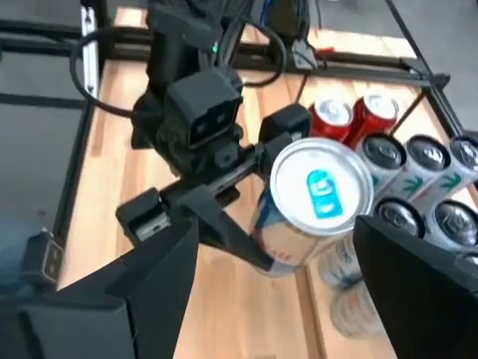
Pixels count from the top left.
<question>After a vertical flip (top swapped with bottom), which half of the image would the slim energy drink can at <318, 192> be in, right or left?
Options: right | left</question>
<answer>right</answer>
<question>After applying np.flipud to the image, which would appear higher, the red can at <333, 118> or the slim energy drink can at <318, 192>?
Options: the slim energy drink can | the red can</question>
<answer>the slim energy drink can</answer>
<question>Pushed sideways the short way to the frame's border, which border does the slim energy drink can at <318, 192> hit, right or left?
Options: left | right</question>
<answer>right</answer>
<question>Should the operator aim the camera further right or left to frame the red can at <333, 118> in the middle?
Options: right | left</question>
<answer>right</answer>
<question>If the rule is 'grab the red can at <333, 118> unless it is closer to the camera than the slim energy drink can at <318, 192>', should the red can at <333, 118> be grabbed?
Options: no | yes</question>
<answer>yes</answer>
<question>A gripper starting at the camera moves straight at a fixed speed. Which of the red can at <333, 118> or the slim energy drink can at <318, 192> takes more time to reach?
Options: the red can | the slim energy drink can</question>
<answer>the red can</answer>
